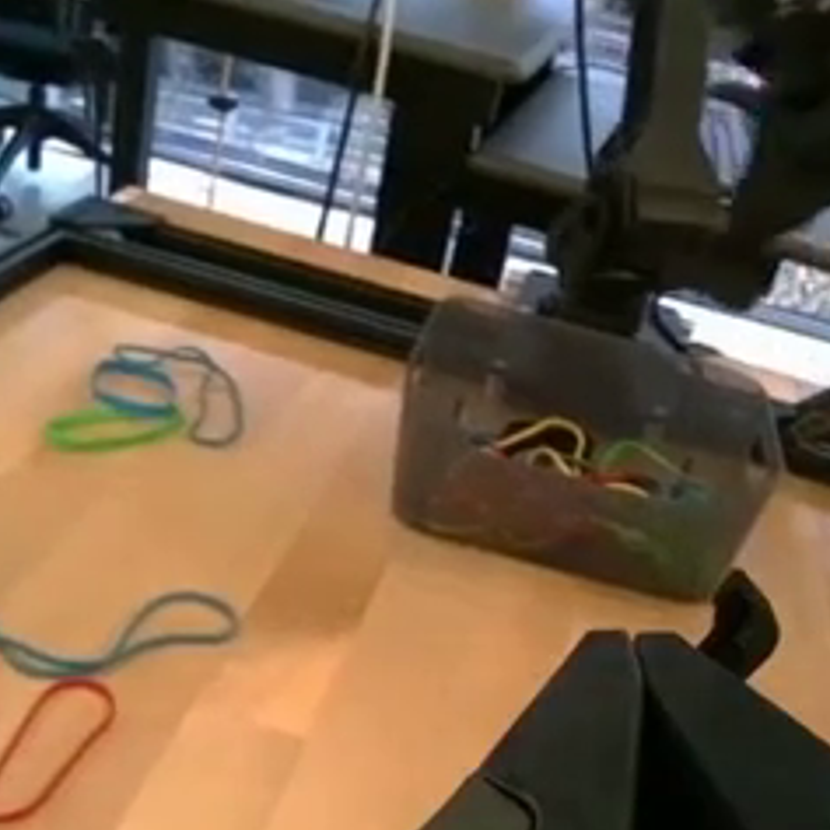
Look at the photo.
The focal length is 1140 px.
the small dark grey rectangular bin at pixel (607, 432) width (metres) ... 0.183
